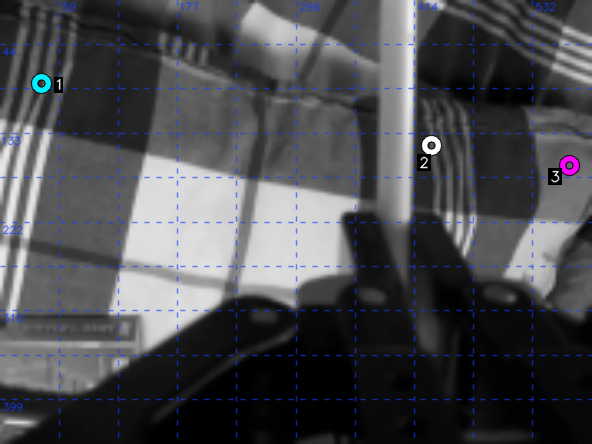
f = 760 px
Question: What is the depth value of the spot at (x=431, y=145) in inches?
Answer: 23.0 inches

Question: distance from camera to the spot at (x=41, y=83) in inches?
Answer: 18.4 inches

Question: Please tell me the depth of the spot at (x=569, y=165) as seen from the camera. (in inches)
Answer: 24.9 inches

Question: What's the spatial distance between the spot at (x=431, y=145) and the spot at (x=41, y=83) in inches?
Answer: 11.4 inches

